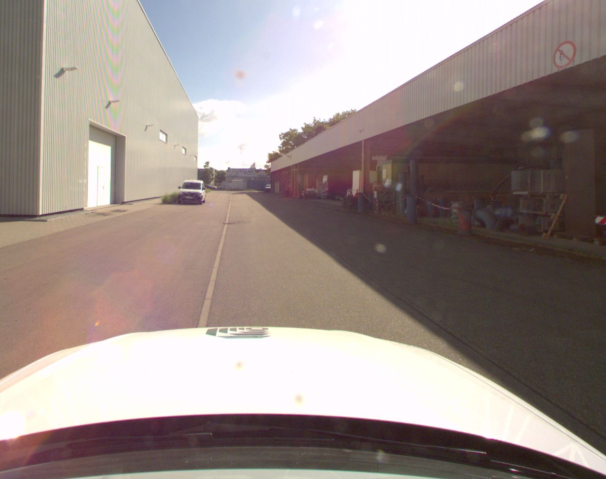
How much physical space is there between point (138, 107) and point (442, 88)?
20726mm

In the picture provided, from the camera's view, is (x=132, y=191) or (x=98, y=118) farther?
(x=132, y=191)

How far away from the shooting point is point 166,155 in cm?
3722

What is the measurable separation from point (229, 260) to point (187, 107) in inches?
1991

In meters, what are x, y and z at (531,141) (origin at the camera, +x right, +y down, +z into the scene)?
(15.26, -6.83, 28.97)

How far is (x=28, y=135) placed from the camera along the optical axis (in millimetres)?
11961

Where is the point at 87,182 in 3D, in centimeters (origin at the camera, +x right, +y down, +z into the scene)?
(-1041, -259, 1672)

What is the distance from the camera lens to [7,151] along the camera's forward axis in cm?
1191

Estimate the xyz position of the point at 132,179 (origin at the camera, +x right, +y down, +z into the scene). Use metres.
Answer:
(-11.88, -3.96, 24.55)

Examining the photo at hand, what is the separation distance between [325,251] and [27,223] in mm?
10063

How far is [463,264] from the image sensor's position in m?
7.76

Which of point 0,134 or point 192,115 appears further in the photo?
point 192,115

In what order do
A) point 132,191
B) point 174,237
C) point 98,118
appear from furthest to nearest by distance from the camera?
point 132,191, point 98,118, point 174,237

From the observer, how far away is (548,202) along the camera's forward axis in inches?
454

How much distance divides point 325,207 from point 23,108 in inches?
696

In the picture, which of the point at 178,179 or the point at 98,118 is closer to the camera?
the point at 98,118

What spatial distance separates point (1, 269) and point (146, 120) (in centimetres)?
2538

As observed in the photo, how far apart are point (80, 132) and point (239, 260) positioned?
42.4 ft

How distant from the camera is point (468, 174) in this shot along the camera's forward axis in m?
24.0

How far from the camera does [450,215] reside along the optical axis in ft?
49.5

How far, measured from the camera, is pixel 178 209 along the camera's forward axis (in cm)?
2123

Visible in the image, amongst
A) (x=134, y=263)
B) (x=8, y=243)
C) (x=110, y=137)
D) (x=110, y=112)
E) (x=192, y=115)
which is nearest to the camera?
(x=134, y=263)

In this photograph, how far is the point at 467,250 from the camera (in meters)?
9.31
